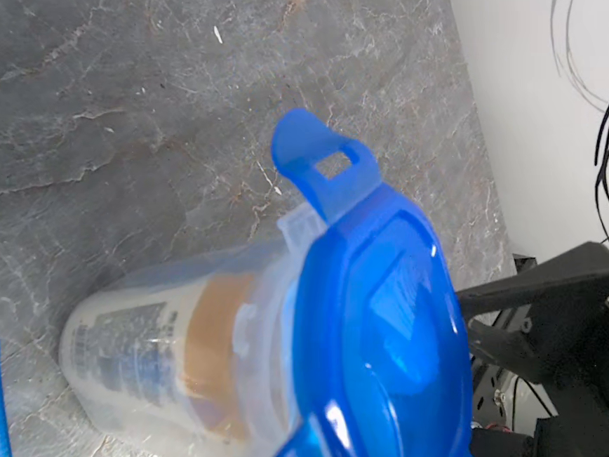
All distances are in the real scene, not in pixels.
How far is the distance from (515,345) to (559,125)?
42.5 cm

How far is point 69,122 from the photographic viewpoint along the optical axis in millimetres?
219

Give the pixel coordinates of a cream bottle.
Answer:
[215, 342]

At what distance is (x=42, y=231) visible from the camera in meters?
0.21

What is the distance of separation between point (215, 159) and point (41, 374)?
0.13m

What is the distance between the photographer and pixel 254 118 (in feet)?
0.97

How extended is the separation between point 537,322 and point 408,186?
0.23 m

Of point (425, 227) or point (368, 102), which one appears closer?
point (425, 227)

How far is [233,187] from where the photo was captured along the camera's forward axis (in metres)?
0.28

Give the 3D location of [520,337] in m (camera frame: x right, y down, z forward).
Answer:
(0.099, 0.047, 0.204)

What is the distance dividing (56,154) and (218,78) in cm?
10.1

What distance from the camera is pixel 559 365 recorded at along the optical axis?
0.20 metres

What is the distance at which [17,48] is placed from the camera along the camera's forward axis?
0.687 ft

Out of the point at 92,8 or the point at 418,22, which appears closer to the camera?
the point at 92,8

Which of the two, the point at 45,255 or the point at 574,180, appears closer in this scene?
the point at 45,255

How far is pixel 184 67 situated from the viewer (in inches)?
10.42

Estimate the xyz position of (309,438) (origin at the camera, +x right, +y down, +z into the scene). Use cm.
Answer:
(0.1, 3.6, 8.4)

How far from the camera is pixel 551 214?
0.57 meters
